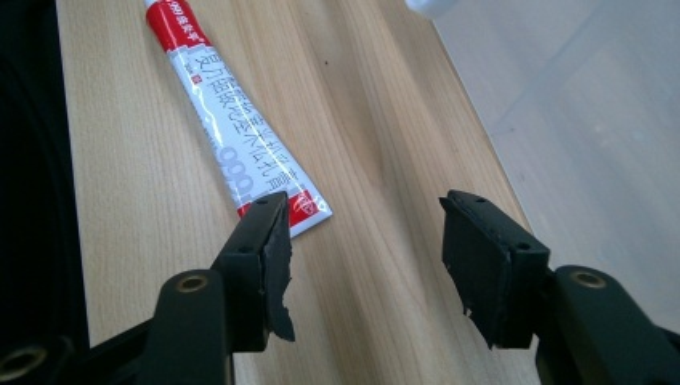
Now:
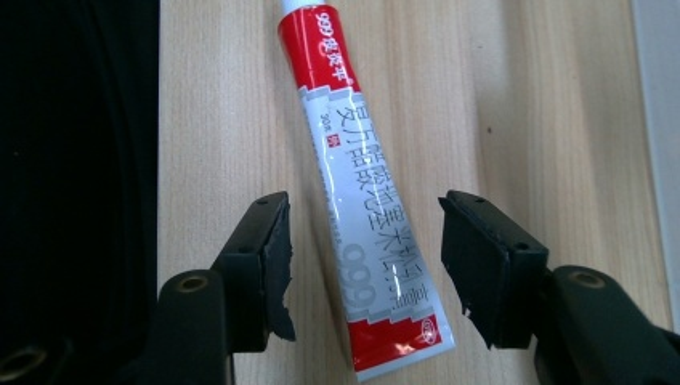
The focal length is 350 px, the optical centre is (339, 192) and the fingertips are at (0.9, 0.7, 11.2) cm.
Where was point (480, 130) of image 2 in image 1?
[319, 63]
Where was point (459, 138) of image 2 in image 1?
[304, 73]
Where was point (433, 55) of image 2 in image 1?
[273, 25]
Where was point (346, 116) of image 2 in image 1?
[203, 62]
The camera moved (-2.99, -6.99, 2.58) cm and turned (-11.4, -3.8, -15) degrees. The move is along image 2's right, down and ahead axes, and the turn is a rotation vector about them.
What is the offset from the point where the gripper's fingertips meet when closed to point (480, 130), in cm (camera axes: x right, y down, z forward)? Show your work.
Match in image 1: (319, 63)
Lens distortion: small
With the camera's turn undone = (319, 63) rotated by (11.4, 3.8, 15) degrees = (389, -21)
Parallax in y = -21 - 130 = -151 px
Pixels from centre = -21 - 192 = -213 px
Depth = (focal length * move down - pixels from centre * move ahead) / parallax = (350 * (-6.99) - (-213) * 2.58) / (-151) = (-2446.5 - (-549.54)) / (-151) = -1896.96 / (-151) = 12.6 cm
Right of the camera = (x - centre x) * depth / focal length = (480 - 339) * 12.6 / 350 = 5.1 cm
Down from the camera = (y - centre y) * depth / focal length = (130 - 192) * 12.6 / 350 = -2.2 cm
From the fingertips = (right, down, depth) - fingertips = (5.1, -2.2, 12.6) - (0.9, 0.7, 11.2) = (4.2, -2.9, 1.4) cm
Is that point where the fingertips would close? no
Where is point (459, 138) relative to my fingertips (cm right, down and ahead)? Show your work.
Match in image 1: (304, 73)
Lens distortion: small
With the camera's turn undone = (304, 73) rotated by (11.4, 3.8, 15) degrees = (370, -13)
Parallax in y = -13 - 138 = -151 px
Pixels from centre = -13 - 192 = -205 px
Depth = (focal length * move down - pixels from centre * move ahead) / parallax = (350 * (-6.99) - (-205) * 2.58) / (-151) = (-2446.5 - (-528.9)) / (-151) = -1917.6 / (-151) = 12.7 cm
Right of the camera = (x - centre x) * depth / focal length = (459 - 339) * 12.7 / 350 = 4.4 cm
Down from the camera = (y - centre y) * depth / focal length = (138 - 192) * 12.7 / 350 = -2.0 cm
From the fingertips = (right, down, depth) - fingertips = (4.4, -2.0, 12.7) - (0.9, 0.7, 11.2) = (3.5, -2.7, 1.5) cm
Is that point where the fingertips would close? no
